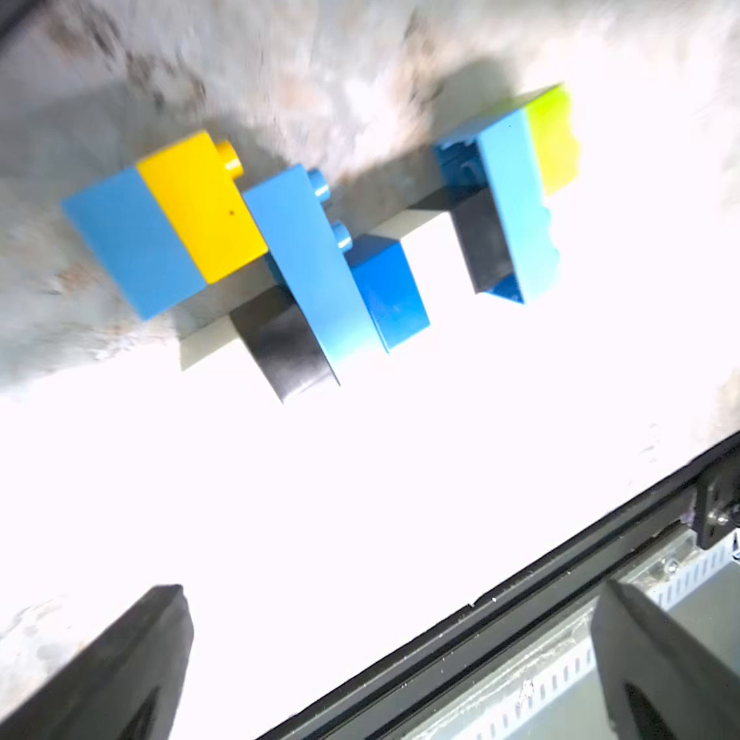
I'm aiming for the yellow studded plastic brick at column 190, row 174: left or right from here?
Left
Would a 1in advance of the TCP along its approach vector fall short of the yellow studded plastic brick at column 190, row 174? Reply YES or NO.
YES
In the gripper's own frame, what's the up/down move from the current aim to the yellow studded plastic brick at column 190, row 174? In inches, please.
Up 3.0in
